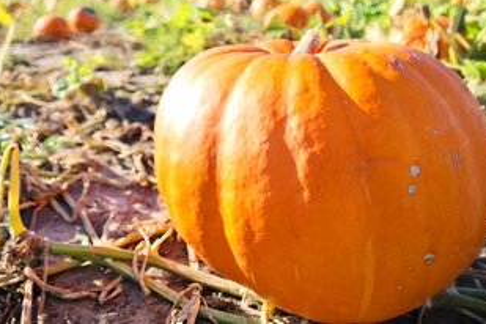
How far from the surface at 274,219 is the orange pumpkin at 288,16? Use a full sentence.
The distance of the orange pumpkin at 288,16 from the surface at 274,219 is about 3.03 m.
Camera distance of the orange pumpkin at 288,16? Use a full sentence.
Measured from the camera, the orange pumpkin at 288,16 is 4.23 m away.
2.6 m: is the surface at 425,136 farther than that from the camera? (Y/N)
N
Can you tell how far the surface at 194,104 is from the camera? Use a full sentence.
The photo places the surface at 194,104 at a depth of 1.42 m.
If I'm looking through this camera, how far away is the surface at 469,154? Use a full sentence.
The surface at 469,154 lies at roughly 1.34 m from the camera.
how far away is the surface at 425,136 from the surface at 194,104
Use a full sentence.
The distance of the surface at 194,104 from the surface at 425,136 is about 0.44 m.
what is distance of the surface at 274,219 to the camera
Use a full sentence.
The camera's distance to the surface at 274,219 comes out to 1.30 m.
